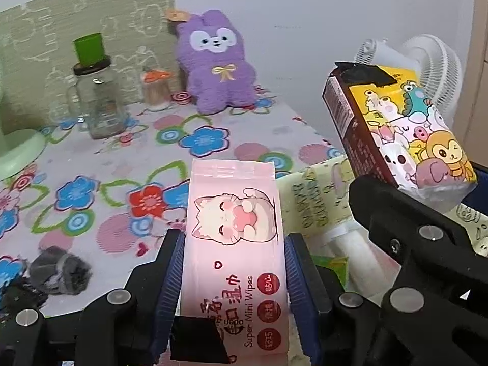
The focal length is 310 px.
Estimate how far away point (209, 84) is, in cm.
55.8
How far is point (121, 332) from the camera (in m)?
0.066
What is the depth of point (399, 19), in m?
0.776
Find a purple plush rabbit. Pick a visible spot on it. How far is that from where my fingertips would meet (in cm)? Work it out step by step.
Where the fingertips would meet: at (231, 239), depth ≈ 13.1 cm
Purple plush rabbit: at (209, 45), depth ≈ 56.2 cm
Forward = object depth - fingertip depth = 56.2 - 13.1 = 43.1 cm
Right of the fingertips ≈ -4.1 cm
Down from the fingertips ≈ -24.7 cm
Straight-line distance = √(forward² + right² + down²) = √(43.1² + (-4.1)² + (-24.7)²) = 49.8 cm
